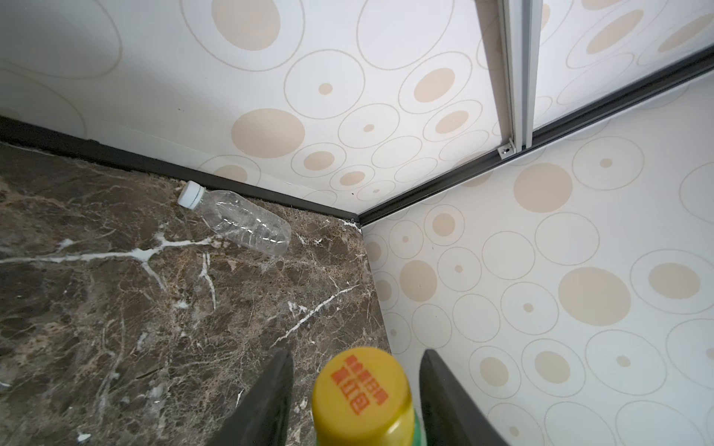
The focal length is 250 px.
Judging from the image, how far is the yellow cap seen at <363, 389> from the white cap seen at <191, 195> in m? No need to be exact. Approx. 0.33 m.
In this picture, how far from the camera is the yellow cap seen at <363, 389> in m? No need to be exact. Approx. 0.07 m.
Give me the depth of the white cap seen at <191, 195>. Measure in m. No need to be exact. Approx. 0.31 m.
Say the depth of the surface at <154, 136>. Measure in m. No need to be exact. Approx. 0.32 m.
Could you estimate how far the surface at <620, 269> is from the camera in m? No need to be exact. Approx. 0.47 m.
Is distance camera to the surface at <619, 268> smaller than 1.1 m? Yes.
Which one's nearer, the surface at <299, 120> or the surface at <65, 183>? The surface at <65, 183>.
